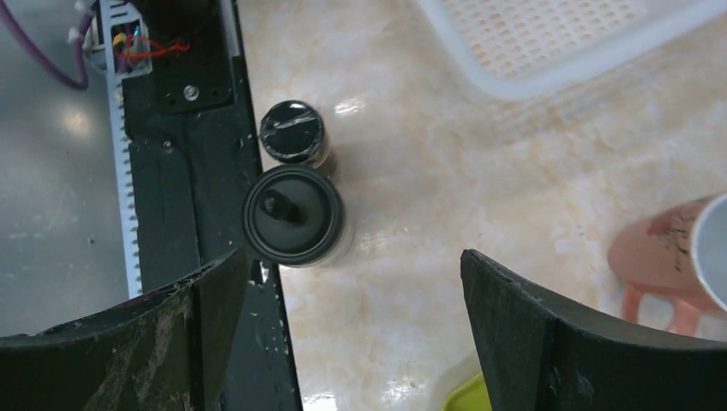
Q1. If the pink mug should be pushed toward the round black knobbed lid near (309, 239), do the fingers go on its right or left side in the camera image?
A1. right

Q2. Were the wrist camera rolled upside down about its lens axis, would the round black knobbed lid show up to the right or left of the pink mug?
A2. right

